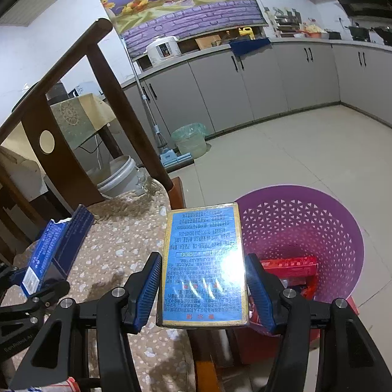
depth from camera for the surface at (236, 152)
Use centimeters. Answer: Roughly 126.6cm.
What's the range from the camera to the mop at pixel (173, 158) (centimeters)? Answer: Roughly 133.9cm.
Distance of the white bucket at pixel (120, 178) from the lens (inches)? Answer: Roughly 34.7in.
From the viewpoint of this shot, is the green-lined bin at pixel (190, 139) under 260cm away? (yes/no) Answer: Yes.
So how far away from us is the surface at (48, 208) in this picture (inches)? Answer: Roughly 16.4in.
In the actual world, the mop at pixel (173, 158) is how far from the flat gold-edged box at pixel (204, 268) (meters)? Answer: Roughly 1.287m.
